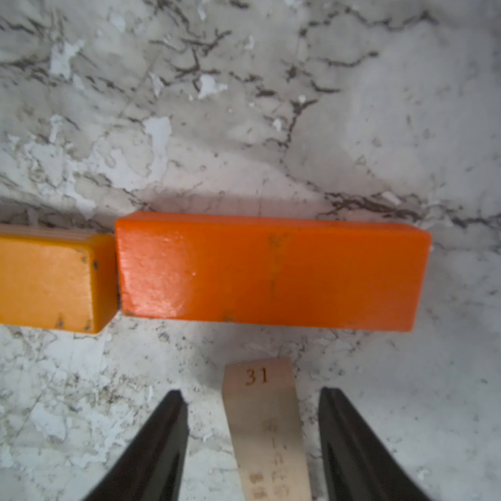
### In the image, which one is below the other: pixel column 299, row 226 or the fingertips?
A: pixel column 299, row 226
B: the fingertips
B

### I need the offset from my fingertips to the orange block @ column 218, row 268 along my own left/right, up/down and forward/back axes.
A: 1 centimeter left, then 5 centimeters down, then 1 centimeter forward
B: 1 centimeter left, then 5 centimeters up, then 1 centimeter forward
B

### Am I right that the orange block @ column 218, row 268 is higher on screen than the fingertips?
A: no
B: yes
B

